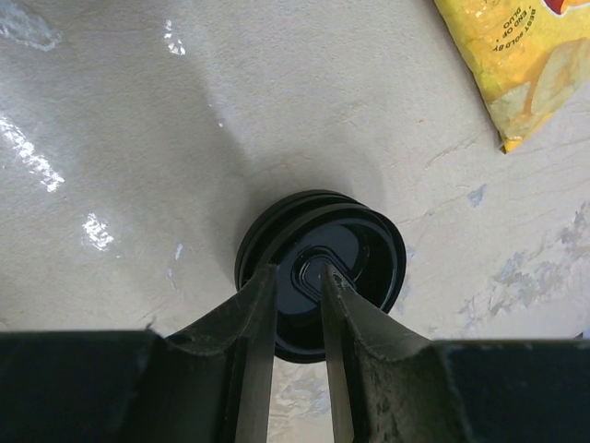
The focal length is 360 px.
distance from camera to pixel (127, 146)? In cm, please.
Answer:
16.2
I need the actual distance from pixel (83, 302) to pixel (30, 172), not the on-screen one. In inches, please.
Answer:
2.9
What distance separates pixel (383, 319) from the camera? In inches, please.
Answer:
3.5
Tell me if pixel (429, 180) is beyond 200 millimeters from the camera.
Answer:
yep
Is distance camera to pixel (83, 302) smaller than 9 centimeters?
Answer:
nope
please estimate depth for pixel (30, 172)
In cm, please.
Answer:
15.2
